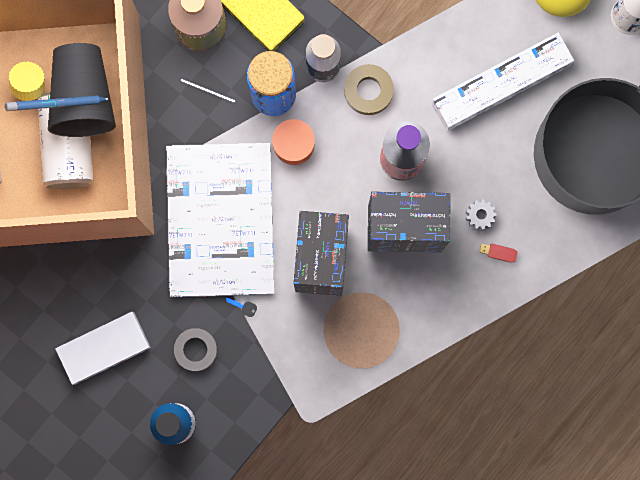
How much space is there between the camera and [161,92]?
7.535 feet

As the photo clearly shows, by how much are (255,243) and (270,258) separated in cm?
2.8

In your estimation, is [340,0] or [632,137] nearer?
[632,137]

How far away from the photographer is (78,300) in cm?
226.9

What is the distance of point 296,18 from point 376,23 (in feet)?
2.269

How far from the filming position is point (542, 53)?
226.3 centimetres

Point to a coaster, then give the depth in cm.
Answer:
[361, 330], 226.1 cm

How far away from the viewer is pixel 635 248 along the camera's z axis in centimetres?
291.1

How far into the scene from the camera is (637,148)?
89.92 inches

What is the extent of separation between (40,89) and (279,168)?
33.2 centimetres

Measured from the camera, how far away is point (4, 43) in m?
2.301

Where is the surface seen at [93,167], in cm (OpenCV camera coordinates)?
(-30.4, -9.7, 228.4)

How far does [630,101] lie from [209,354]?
2.140ft

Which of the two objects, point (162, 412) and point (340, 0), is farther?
point (340, 0)

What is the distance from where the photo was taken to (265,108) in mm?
2236

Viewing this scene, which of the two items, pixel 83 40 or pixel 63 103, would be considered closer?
pixel 63 103

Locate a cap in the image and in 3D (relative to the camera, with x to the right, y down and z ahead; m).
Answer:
[26, 81], at (-0.383, -0.207, 2.222)

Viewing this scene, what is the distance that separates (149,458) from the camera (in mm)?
2249

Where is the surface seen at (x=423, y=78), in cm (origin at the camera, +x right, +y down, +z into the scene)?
(14.0, -21.8, 229.8)
